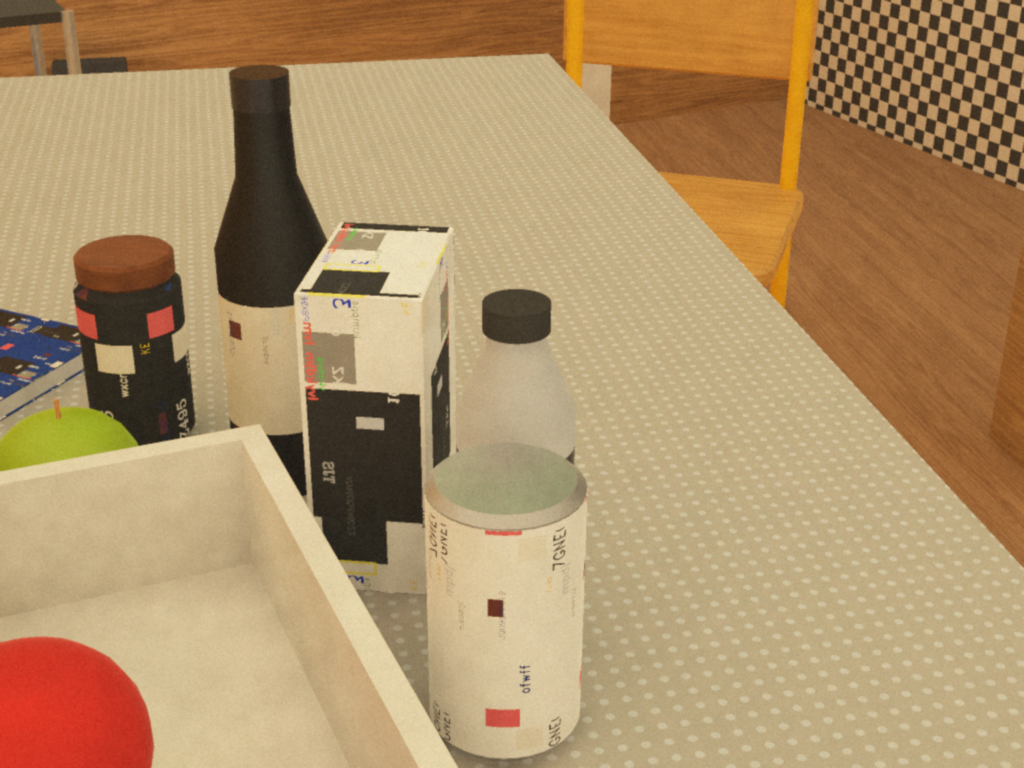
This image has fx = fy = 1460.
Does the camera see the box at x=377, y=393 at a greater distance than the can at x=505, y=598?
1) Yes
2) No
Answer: 1
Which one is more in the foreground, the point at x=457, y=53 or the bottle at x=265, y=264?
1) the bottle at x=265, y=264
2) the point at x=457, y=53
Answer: 1
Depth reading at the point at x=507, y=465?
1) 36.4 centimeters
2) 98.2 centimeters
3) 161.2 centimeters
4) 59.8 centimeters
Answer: 4
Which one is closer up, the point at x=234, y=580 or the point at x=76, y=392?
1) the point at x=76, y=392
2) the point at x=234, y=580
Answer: 2
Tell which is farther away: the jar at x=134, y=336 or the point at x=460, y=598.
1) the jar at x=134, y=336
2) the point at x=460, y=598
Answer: 1
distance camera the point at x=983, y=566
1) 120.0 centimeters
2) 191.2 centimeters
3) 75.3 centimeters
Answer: 3
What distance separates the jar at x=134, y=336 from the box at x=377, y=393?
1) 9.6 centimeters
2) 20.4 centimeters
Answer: 2
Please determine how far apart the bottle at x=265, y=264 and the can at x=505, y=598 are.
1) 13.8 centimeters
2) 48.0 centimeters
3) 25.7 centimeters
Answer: 3
